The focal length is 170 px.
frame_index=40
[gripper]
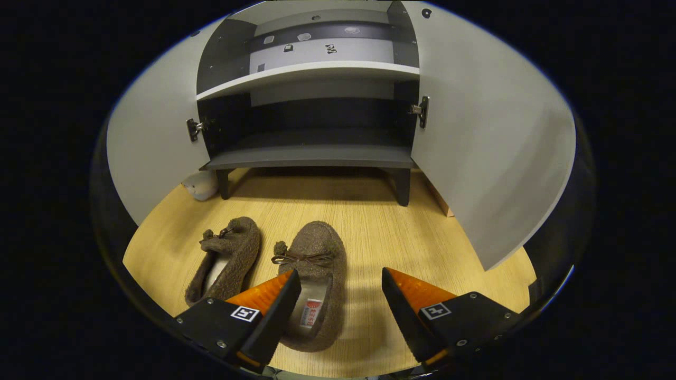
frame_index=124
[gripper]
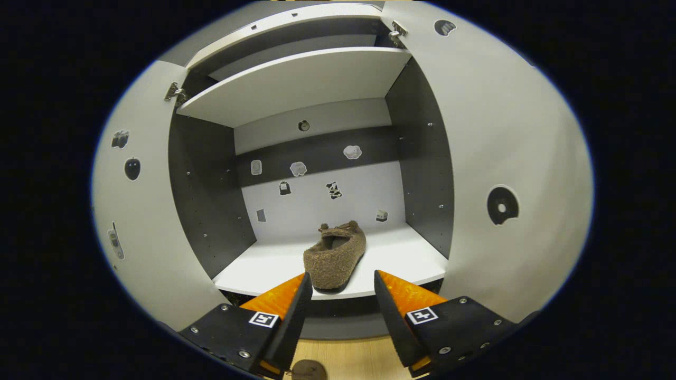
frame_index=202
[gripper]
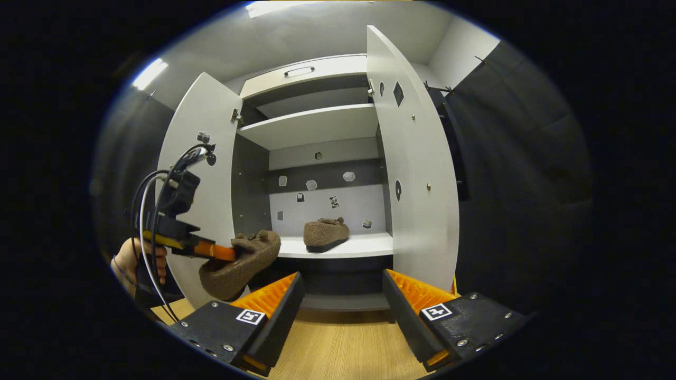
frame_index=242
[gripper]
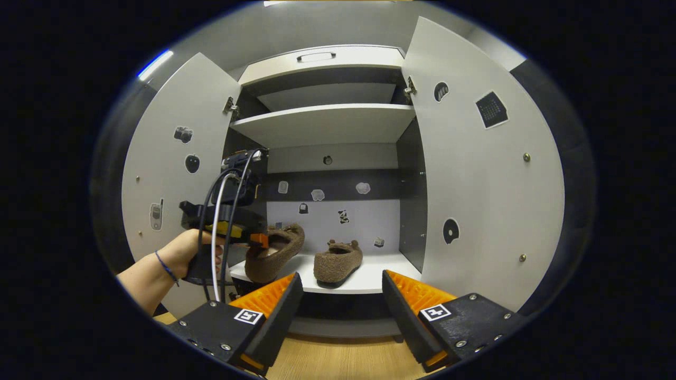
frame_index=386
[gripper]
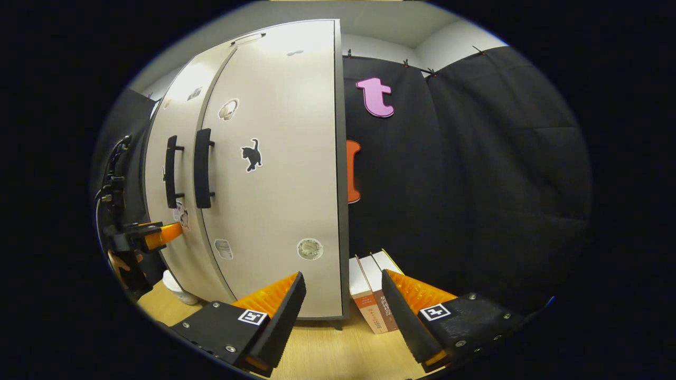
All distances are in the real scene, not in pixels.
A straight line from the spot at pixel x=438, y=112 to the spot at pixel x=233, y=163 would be 42.3 inches long.
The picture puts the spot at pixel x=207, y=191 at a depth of 8.4 inches.
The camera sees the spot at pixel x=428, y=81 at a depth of 31.8 inches.
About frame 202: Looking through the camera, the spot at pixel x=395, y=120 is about 10.5 inches away.
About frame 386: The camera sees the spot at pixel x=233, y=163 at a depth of 9.8 inches.
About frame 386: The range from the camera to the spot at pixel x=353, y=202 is 31.2 inches.
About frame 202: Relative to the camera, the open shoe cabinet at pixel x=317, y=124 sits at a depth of 21.8 inches.
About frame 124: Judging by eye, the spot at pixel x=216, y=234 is 13.3 inches from the camera.
